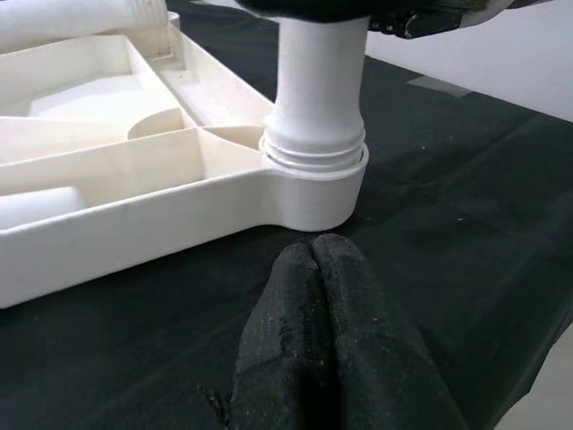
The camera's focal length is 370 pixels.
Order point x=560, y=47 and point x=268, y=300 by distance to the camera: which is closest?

The nearer one is point x=268, y=300.

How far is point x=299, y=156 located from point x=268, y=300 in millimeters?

Straight line: 108 millimetres.

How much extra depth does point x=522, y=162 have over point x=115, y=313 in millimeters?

That's about 121 millimetres.

